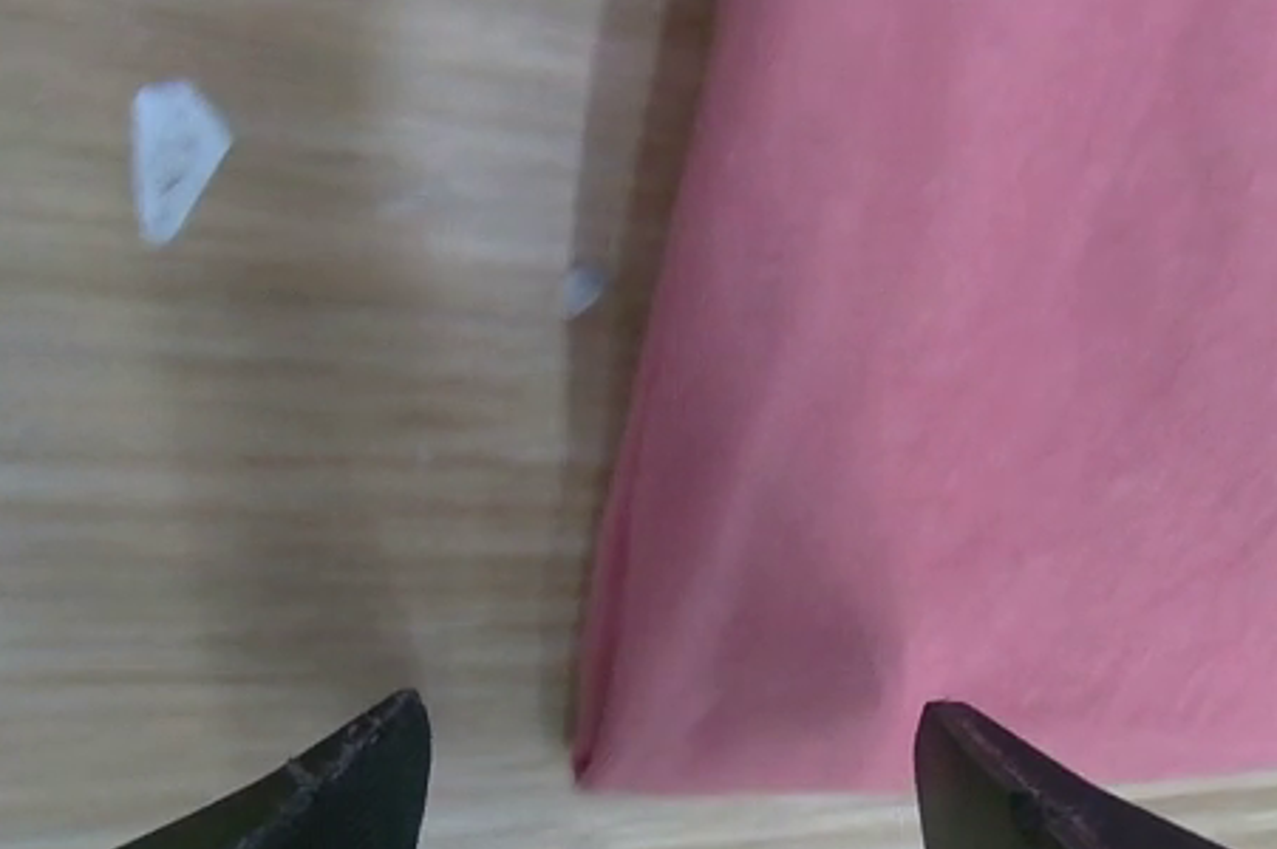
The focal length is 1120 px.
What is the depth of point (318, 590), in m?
0.140
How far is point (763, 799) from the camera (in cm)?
18.0
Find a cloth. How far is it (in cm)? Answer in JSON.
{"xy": [1125, 374], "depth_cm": 16.4}
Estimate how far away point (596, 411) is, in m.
0.145
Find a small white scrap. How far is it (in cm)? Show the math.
Pixel: (179, 134)
Opposite edges: (182, 80), (182, 227)
Size in the image = 227 − 80 = 147 px
Actual size ≈ 1.5 cm
Distance = focal length × actual size ÷ size in the image = 1120 × 1.5 ÷ 147 = 11.4 cm
